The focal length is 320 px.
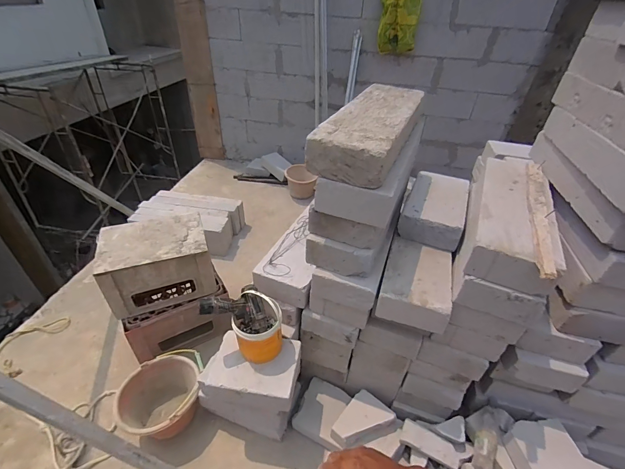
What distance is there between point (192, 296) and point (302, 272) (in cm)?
59.8

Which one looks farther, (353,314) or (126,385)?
(126,385)

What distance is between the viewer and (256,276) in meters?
1.104

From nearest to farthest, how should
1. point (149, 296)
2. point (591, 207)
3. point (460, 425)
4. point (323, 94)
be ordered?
point (591, 207), point (460, 425), point (149, 296), point (323, 94)

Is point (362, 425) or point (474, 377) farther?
point (362, 425)

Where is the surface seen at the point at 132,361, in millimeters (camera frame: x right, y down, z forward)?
(-803, 564, 1424)

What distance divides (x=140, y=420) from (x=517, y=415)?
144.6cm

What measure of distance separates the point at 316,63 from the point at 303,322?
2163 millimetres

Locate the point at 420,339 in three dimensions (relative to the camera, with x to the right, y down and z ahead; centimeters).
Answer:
(35.3, 34.3, 104.8)

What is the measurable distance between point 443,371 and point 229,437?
0.847 metres

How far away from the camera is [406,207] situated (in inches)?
44.18

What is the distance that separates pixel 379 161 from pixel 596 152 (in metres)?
0.663

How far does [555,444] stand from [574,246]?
0.668 meters

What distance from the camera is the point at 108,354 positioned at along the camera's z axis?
150.1 cm

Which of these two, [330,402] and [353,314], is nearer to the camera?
[353,314]

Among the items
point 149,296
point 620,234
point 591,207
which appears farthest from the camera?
point 149,296

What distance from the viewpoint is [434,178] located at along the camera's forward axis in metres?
1.345

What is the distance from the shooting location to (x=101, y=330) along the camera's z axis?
159.7 cm

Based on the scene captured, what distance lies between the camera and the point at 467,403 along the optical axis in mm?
1276

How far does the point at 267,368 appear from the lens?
1.024 m

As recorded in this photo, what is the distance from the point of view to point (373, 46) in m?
2.420

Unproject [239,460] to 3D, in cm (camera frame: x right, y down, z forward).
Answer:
(-27.0, 83.2, 117.8)

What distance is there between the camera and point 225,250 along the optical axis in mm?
2000
